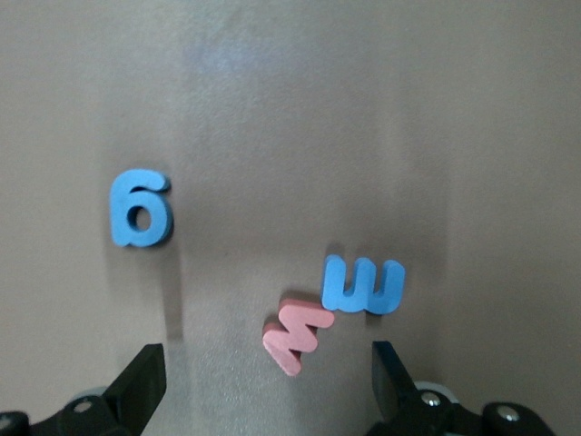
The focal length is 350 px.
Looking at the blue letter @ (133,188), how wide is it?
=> 2.4cm
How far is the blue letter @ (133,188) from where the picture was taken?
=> 14.7cm
